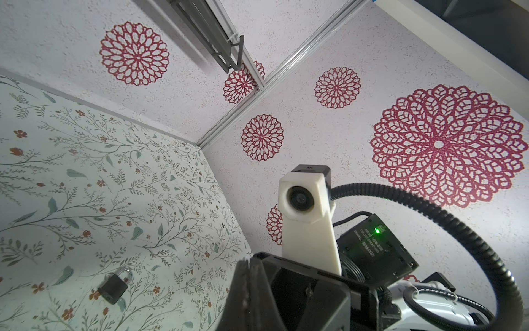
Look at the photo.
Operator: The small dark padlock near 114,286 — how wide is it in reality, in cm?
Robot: Width-wise, the small dark padlock near 114,286 comes in at 3.3 centimetres.
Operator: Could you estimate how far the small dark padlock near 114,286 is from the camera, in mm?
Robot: In this image, the depth of the small dark padlock near 114,286 is roughly 305 millimetres.
